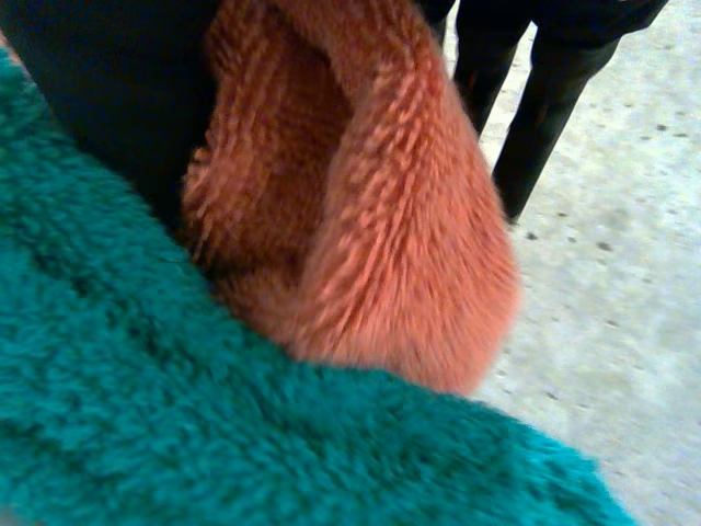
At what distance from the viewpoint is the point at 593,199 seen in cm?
46.5

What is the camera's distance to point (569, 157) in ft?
1.560

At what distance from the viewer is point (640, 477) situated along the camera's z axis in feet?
1.390

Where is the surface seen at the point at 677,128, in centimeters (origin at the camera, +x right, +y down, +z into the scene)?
(35.4, -14.0, 45.7)

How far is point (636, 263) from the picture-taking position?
0.448 m

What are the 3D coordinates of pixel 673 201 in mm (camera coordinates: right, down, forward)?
(343, -61, 449)

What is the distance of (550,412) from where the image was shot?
0.447m

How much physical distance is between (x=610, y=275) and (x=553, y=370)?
117 mm

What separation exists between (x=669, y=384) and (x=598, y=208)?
19.0 centimetres

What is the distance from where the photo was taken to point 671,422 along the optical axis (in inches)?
16.70

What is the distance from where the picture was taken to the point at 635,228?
17.83 inches

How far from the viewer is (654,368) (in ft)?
1.421

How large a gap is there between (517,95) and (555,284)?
0.220 m

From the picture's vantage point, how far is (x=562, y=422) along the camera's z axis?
17.47 inches

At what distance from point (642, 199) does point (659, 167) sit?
0.040 metres

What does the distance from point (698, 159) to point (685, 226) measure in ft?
0.240

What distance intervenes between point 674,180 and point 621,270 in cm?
11.1

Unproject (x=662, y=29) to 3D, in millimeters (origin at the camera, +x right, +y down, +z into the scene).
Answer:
(349, -255, 473)
